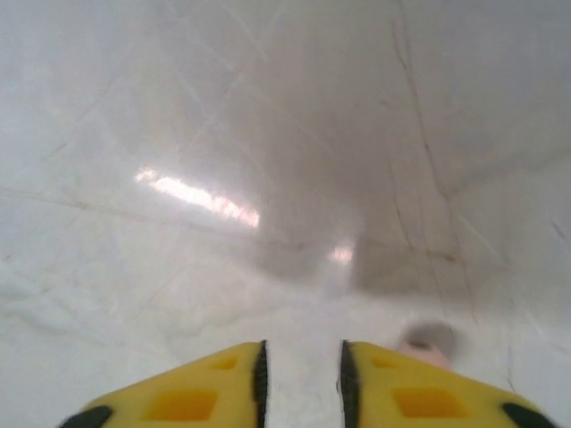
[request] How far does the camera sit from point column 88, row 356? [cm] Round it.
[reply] 14cm.
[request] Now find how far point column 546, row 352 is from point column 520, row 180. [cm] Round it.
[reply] 5cm.
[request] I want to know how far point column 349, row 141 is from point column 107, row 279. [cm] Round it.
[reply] 8cm.
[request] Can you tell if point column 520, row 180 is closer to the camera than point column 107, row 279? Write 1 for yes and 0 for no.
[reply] 1
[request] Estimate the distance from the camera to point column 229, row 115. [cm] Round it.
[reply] 9cm.
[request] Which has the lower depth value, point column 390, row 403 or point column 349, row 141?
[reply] Point column 390, row 403.
